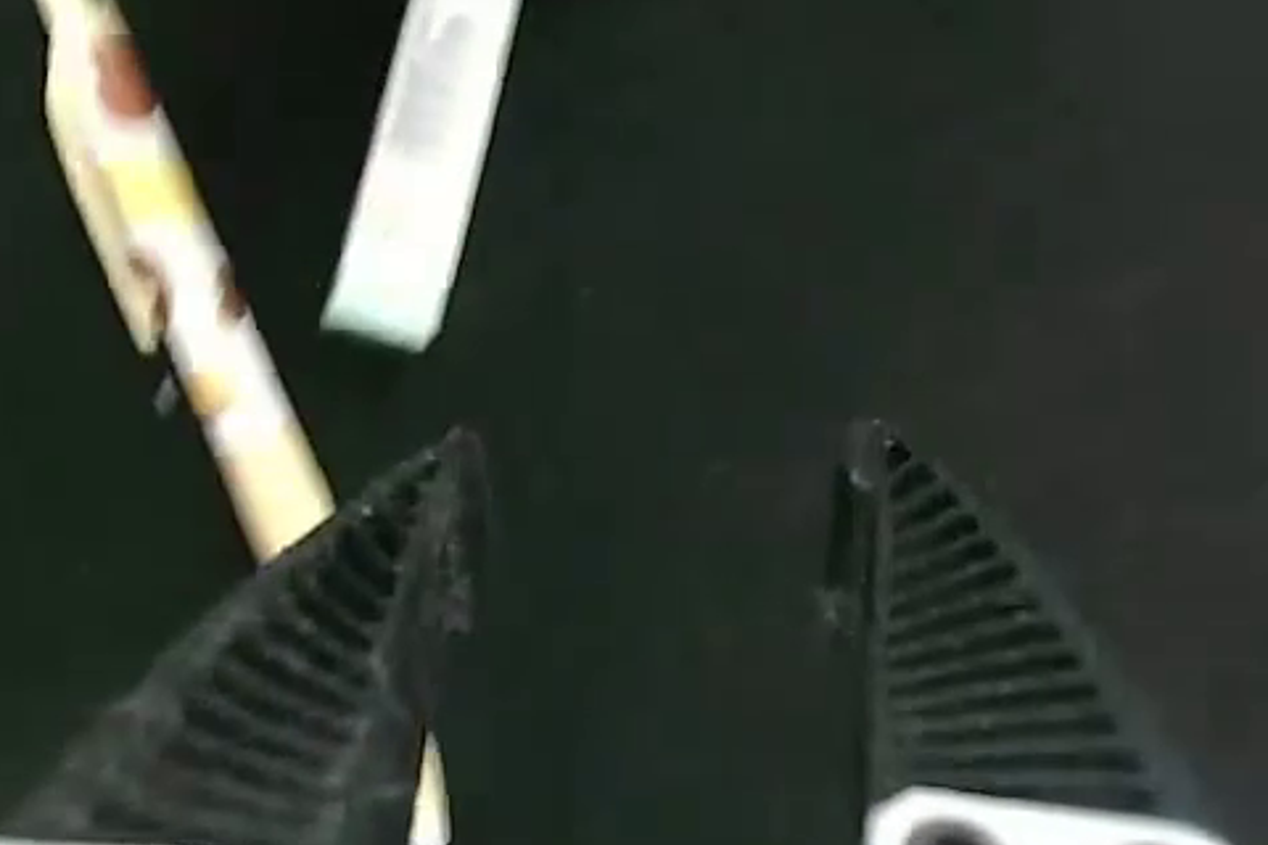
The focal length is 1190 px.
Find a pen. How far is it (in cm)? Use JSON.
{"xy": [170, 257], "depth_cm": 19.0}
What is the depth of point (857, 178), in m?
0.236
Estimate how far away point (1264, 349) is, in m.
0.261
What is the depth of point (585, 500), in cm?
21.0
